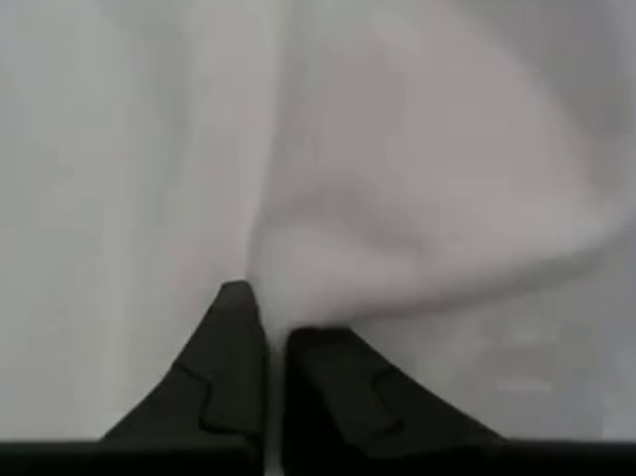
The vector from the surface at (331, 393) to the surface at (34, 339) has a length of 9 cm.
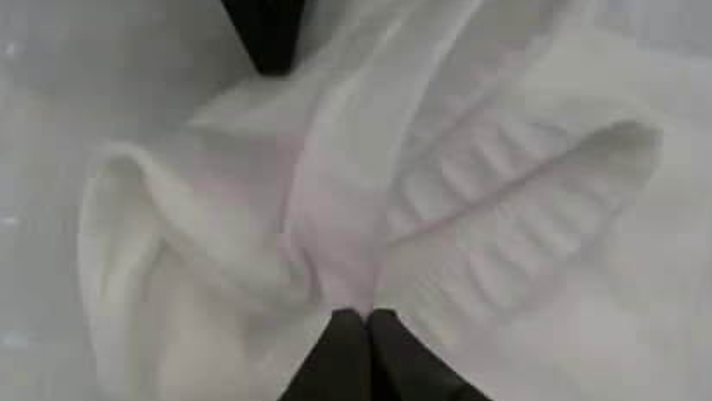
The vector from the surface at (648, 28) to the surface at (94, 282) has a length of 18 cm.
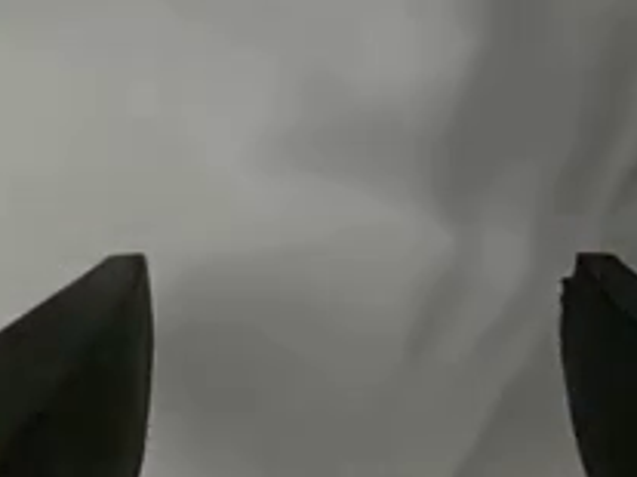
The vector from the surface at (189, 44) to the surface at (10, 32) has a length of 3 cm.
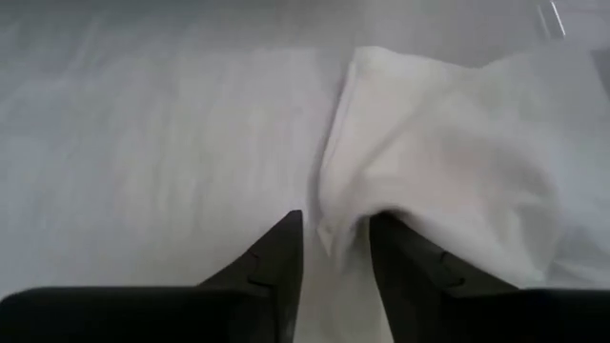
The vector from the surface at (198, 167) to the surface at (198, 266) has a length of 4 cm.
